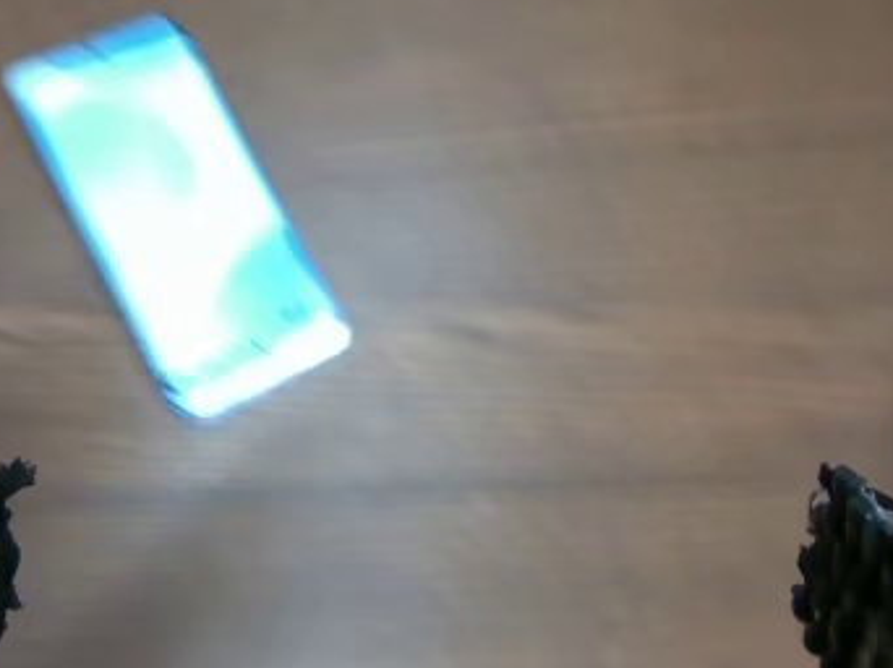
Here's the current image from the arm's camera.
- TCP approach offset of the phone seen at column 204, row 267: 0.233 m
- hand lateral shift for the phone seen at column 204, row 267: left 0.088 m
